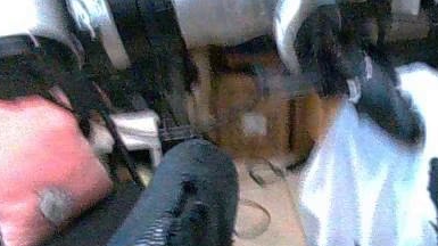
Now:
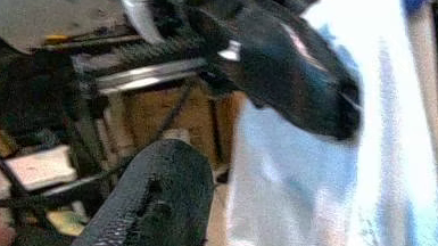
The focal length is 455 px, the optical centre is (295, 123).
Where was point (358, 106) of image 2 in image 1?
moved
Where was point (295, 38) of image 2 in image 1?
moved
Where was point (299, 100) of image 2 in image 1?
moved
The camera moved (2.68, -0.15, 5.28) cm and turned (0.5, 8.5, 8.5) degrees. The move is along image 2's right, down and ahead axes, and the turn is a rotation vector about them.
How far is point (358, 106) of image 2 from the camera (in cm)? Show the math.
Same point in image 1: it moved, so can't triangulate
Depth ≈ 10.3 cm
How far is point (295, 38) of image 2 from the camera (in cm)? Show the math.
Same point in image 1: it moved, so can't triangulate
Depth ≈ 11.5 cm
